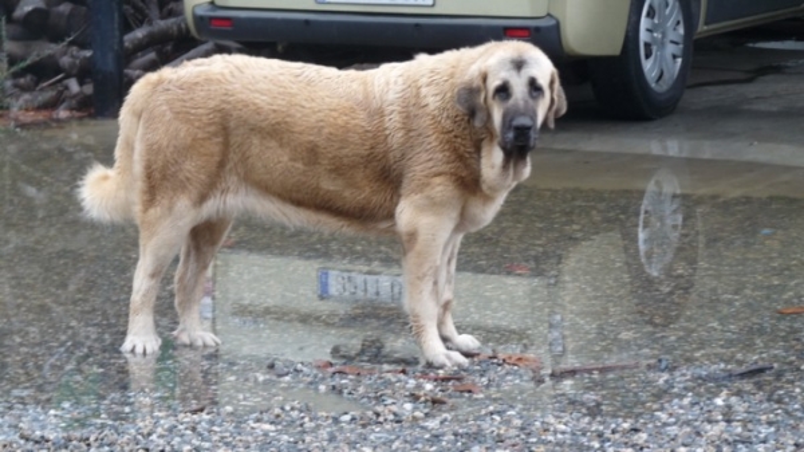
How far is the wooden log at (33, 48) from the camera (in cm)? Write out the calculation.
Edge pixels: (9, 60), (55, 43)
True size ~ 35.1 cm
Size in the image = sqrt((55 - 9)**2 + (60 - 43)**2) = 49 px
Focal length ~ 1570 px
Depth = focal length * true size / size in the image = 1570 * 35.1 / 49 = 1124.6 cm
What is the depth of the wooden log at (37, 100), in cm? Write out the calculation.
Edge pixels: (12, 104), (63, 94)
True size ~ 34.9 cm
Size in the image = sqrt((63 - 12)**2 + (104 - 94)**2) = 52 px
Depth = focal length * true size / size in the image = 1570 * 34.9 / 52 = 1053.7 cm
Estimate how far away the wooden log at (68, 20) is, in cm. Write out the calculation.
Edge pixels: (73, 3), (73, 42)
True size ~ 27.7 cm
Size in the image = 42 - 3 = 39 px
Depth = focal length * true size / size in the image = 1570 * 27.7 / 39 = 1115.1 cm
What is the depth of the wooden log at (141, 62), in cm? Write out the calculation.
Edge pixels: (126, 68), (157, 54)
True size ~ 23.7 cm
Size in the image = sqrt((157 - 126)**2 + (68 - 54)**2) = 34 px
Depth = focal length * true size / size in the image = 1570 * 23.7 / 34 = 1094.4 cm
